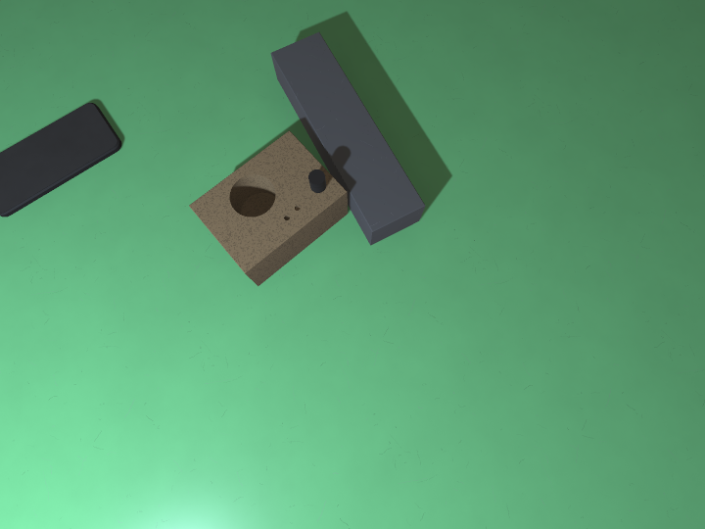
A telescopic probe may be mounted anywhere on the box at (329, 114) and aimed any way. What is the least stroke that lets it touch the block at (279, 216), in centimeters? 0.4
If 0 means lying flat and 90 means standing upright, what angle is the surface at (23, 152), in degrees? 0
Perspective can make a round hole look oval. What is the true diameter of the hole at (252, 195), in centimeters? 4.4
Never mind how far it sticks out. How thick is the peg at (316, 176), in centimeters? 1.5
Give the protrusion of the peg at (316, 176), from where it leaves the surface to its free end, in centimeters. 1.8
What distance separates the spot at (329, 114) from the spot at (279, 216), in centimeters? 12.7
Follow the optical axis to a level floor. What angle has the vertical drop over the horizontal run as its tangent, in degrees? 75
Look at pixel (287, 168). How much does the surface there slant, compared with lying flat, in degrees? 0
